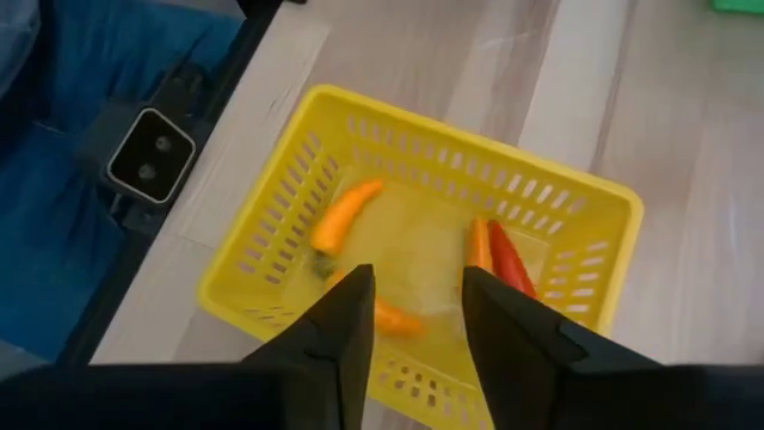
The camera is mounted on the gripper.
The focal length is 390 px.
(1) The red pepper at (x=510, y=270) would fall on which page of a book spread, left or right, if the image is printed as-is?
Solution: Right
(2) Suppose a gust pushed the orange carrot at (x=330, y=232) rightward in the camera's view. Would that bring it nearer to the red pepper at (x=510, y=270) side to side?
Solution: Yes
